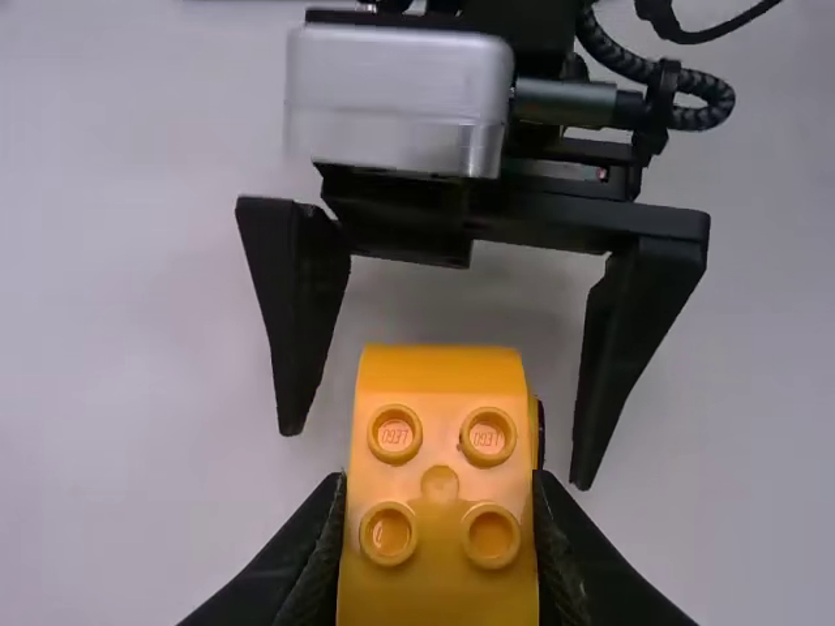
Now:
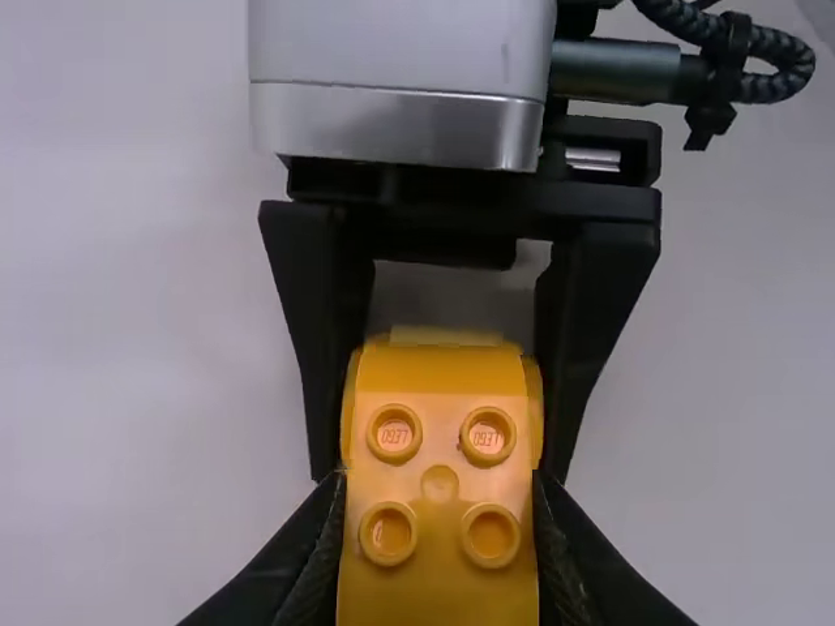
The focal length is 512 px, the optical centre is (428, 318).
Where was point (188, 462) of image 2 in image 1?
[287, 449]
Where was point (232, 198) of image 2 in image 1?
hidden
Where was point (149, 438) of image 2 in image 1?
[258, 428]
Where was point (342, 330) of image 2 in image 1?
moved
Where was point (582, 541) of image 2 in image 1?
on the gripper
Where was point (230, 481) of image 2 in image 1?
[318, 467]
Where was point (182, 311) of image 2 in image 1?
hidden
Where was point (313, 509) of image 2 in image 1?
on the gripper
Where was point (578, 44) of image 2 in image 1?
moved
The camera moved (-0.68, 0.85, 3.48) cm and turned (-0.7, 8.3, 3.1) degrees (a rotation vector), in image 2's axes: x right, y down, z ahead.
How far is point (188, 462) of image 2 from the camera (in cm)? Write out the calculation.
Same point in image 1: (287, 449)
Lens distortion: small
With the camera's turn undone = (287, 449) rotated by (0.7, -8.3, -3.1) degrees = (212, 459)
Disparity in x = 212 - 188 = 24 px
Pixels from centre = 212 - 428 = -216 px
Depth = (focal length * move right - pixels from centre * move ahead) / disparity = (512 * (-0.68) - (-216) * 3.48) / 24 = (-348.16 - (-751.68)) / 24 = 403.52 / 24 = 16.8 cm
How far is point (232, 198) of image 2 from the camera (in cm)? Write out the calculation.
Same point in image 1: hidden, so can't triangulate
Depth by eye: about 21.8 cm
